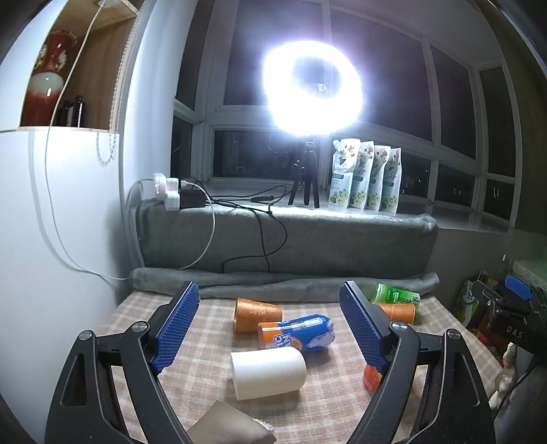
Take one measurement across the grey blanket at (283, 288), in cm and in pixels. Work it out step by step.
Actual span ~ 6.7 cm
Opposite edges: (283, 302), (284, 273)
Apparent span = sqrt((284 - 283)**2 + (302 - 273)**2) = 29 px
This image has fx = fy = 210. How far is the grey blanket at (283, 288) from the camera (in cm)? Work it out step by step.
Distance = focal length * actual span / apparent span = 210 * 6.7 / 29 = 48.5 cm
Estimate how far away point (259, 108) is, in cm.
104.8
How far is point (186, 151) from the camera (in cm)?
103.3
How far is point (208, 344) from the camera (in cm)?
31.7
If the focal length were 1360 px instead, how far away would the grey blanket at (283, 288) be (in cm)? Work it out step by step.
Distance = focal length * actual span / apparent span = 1360 * 6.7 / 29 = 314.2 cm
